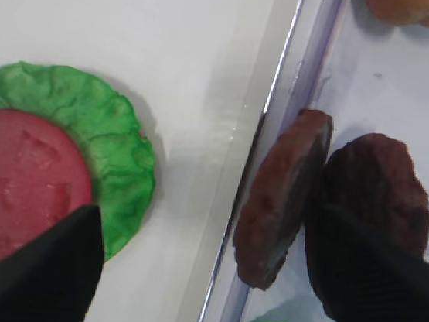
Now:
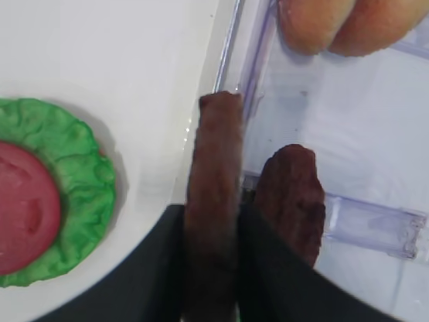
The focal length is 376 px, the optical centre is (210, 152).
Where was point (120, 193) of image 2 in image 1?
[159, 181]
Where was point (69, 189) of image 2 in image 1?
[102, 173]
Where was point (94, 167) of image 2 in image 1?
[133, 150]
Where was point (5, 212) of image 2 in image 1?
[29, 196]
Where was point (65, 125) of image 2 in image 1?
[102, 98]
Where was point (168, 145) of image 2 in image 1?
[216, 129]
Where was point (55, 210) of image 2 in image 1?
[86, 198]
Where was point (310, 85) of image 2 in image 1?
[386, 67]
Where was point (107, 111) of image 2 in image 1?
[148, 86]
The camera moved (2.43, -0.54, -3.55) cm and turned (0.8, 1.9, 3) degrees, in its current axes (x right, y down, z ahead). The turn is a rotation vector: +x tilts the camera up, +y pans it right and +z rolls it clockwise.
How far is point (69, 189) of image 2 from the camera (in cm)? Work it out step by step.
In image 1: (102, 173)
Lens distortion: small
With the camera's turn undone = (102, 173) rotated by (-0.8, -1.9, -3) degrees = (90, 185)
Shift in x = 90 - 69 = 21 px
Pixels from centre = 90 - 210 = -120 px
Depth = (focal length × move right - pixels from centre × move ahead) / shift = (376 × 2.43 - (-120) × (-3.55)) / 21 = (913.68 - 426) / 21 = 487.68 / 21 = 23.2 cm
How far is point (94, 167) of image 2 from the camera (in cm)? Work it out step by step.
In image 1: (133, 150)
Lens distortion: small
With the camera's turn undone = (133, 150) rotated by (-0.8, -1.9, -3) degrees = (120, 160)
Shift in x = 120 - 94 = 26 px
Pixels from centre = 120 - 210 = -90 px
Depth = (focal length × move right - pixels from centre × move ahead) / shift = (376 × 2.43 - (-90) × (-3.55)) / 26 = (913.68 - 319.5) / 26 = 594.18 / 26 = 22.9 cm
